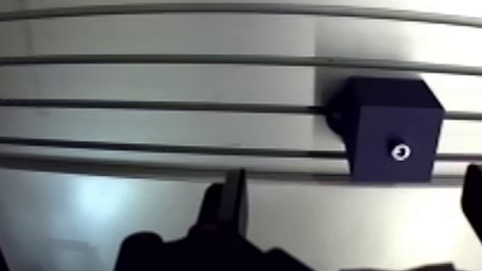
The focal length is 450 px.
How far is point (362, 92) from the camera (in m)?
0.391
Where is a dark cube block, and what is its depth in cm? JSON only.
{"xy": [387, 123], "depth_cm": 37.1}
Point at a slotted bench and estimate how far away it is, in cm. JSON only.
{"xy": [135, 28], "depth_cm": 40.9}
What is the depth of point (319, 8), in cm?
40.4
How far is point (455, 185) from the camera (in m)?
0.473
